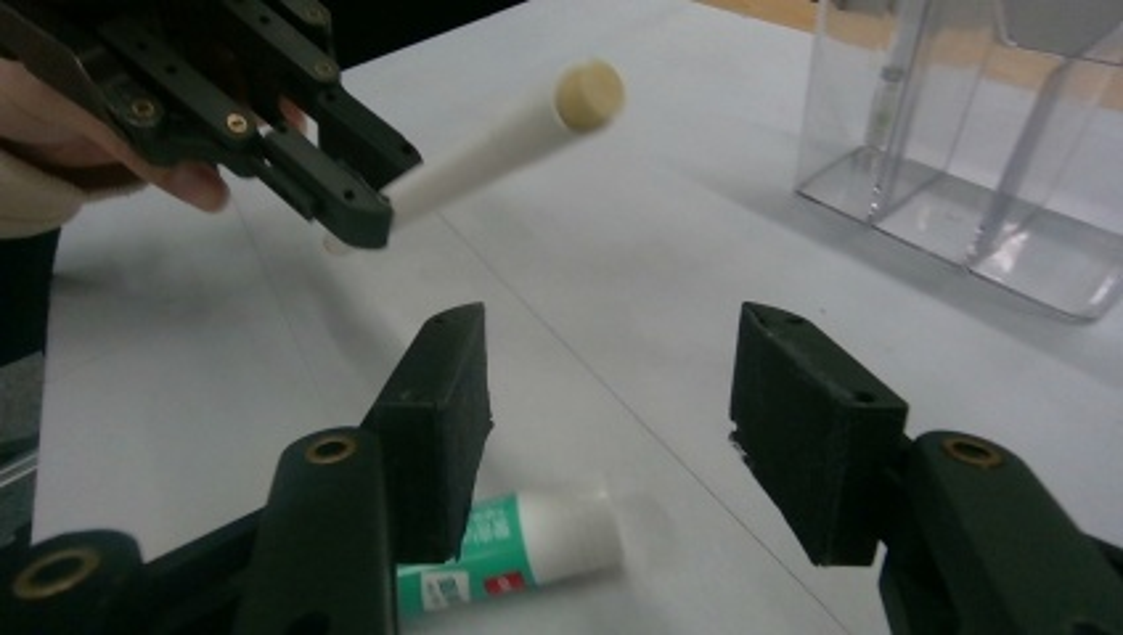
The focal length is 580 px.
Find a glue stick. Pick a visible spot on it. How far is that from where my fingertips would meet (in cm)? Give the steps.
Where the fingertips would meet: pixel (605, 350), depth ≈ 11.2 cm
Glue stick: pixel (512, 556), depth ≈ 15.2 cm
Forward = object depth - fingertip depth = 15.2 - 11.2 = 4.0 cm
Right of the fingertips ≈ -2.1 cm
Down from the fingertips ≈ 5.7 cm
Total distance = √(forward² + right² + down²) = √(4.0² + (-2.1)² + 5.7²) = 7.3 cm
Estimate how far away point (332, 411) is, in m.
0.228
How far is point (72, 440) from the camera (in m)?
0.238
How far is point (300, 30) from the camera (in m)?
0.180
